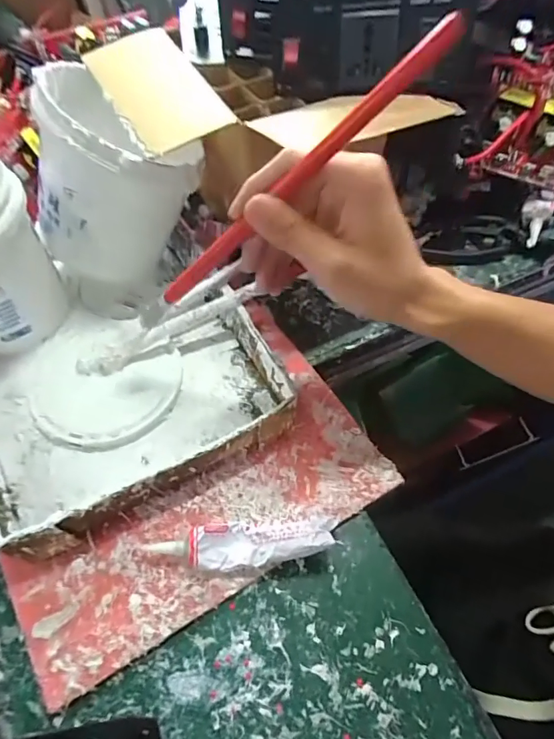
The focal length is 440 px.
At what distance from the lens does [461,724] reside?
22.8 centimetres

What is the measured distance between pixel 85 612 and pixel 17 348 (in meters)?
0.244

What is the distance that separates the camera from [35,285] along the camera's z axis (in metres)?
0.395

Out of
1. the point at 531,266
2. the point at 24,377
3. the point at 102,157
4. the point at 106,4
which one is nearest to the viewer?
the point at 102,157

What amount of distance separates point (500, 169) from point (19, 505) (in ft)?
1.738

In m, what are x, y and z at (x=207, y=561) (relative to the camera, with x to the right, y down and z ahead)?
(-0.047, 0.131, 0.278)

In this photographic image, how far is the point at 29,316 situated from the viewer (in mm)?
393

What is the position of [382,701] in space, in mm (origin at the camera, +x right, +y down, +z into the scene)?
(65, 205, 237)

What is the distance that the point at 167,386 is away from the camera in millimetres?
367

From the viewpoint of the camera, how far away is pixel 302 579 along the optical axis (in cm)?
28.3

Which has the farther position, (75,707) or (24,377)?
(24,377)

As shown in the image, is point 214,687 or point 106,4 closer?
point 214,687

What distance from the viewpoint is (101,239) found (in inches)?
15.15

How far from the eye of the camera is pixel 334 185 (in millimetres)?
249

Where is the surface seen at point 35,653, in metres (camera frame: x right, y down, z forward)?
(-0.157, 0.185, 0.259)

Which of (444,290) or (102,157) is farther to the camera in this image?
(102,157)

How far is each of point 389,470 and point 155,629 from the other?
0.662ft

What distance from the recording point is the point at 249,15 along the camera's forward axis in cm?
37.7

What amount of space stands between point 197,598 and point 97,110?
41.9 centimetres

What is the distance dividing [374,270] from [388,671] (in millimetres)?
244

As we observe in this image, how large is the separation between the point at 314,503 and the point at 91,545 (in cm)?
16.5

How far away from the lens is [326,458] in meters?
0.333

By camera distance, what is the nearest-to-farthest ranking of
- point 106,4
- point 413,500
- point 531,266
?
point 531,266 → point 106,4 → point 413,500
